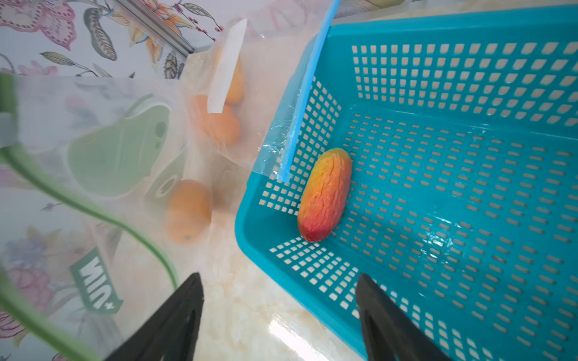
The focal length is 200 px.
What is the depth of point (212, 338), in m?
0.346
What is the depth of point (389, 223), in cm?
24.8
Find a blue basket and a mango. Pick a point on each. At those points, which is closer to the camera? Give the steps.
Blue basket: at (454, 27), depth: about 17.1 cm
Mango: at (325, 195), depth: about 24.6 cm
Comparison: 17.1 < 24.6
Closer: blue basket
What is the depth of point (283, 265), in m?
0.206
